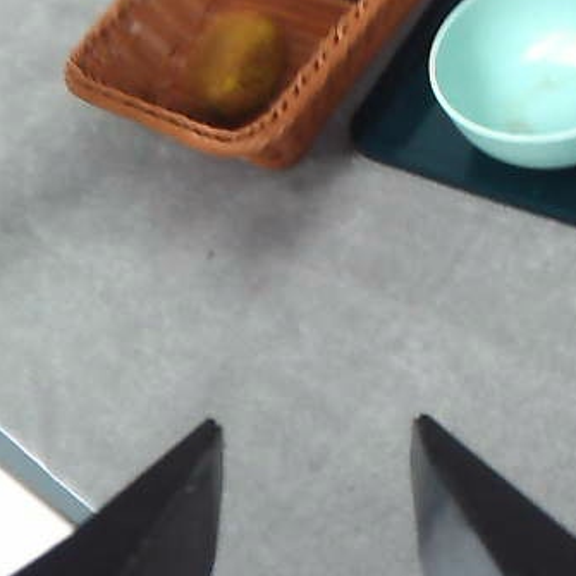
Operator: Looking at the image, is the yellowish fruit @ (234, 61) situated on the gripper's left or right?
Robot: left
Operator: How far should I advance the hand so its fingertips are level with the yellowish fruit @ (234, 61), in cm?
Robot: 39.0
